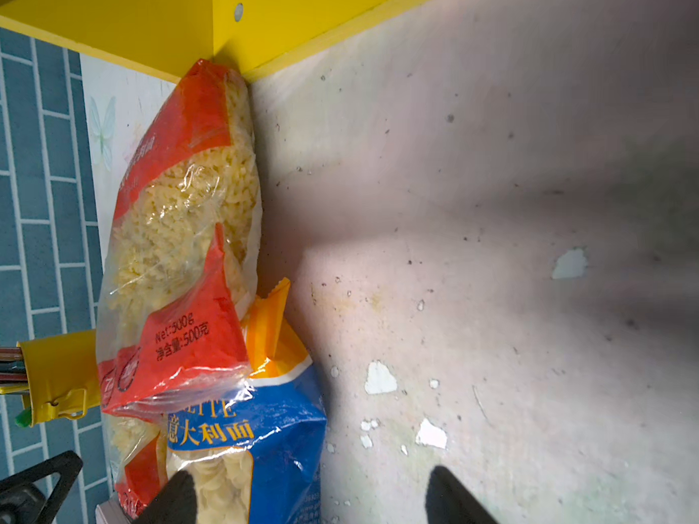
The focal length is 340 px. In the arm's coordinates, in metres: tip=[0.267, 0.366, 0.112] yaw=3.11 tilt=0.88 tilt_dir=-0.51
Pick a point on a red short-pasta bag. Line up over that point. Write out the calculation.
Red short-pasta bag: pixel (183, 246)
Where the gripper would land: (450, 387)
Error right in the image: about -0.133 m
Error up in the image: about 0.062 m
Image right, in the arm's axes = (cos(yaw), sin(yaw)) = (cos(3.11), sin(3.11)) = (-1.000, 0.032)
Image up, in the arm's axes = (-sin(yaw), cos(yaw)) = (-0.032, -1.000)
Move = error right * image right + error up * image up = -0.133 * (-1.000, 0.032) + 0.062 * (-0.032, -1.000) = (0.131, -0.066) m
New position = tip + move = (0.267, 0.366) + (0.131, -0.066) = (0.398, 0.300) m
Distance to move = sqrt(0.131^2 + (-0.066)^2) = 0.147 m
Lined up to begin with (within 0.02 m)? 0.147 >= 0.02, so no
